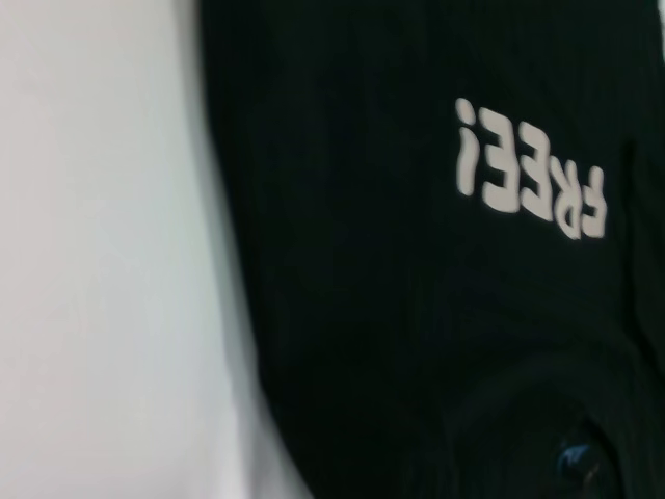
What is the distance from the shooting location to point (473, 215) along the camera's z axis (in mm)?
309

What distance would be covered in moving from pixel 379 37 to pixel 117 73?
0.12 metres

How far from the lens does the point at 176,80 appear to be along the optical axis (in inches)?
7.84

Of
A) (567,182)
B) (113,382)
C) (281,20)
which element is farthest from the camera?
(567,182)

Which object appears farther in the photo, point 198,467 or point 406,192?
point 406,192

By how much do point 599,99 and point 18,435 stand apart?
41.2 centimetres

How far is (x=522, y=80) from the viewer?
36.2 centimetres

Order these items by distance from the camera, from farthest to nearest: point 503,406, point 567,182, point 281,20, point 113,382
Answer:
point 567,182, point 503,406, point 281,20, point 113,382

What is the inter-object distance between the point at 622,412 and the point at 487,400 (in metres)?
0.15

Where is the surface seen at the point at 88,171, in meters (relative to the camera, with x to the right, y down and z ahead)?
(-0.065, -0.023, 0.175)

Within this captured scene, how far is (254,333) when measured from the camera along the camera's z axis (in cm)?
20.8

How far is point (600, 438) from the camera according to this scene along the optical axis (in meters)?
0.36

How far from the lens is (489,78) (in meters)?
0.34

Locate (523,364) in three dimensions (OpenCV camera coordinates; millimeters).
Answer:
(99, 56, 318)

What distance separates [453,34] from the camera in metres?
0.32

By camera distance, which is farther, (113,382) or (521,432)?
(521,432)

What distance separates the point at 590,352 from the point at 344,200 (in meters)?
0.21

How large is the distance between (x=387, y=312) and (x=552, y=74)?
0.733 feet

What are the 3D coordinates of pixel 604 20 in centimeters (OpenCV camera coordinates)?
(20.1, -16.8, 46.1)

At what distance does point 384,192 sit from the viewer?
10.20 inches

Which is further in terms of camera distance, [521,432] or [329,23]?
[521,432]

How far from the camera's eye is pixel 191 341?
191 millimetres

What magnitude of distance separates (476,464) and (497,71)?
0.20 m
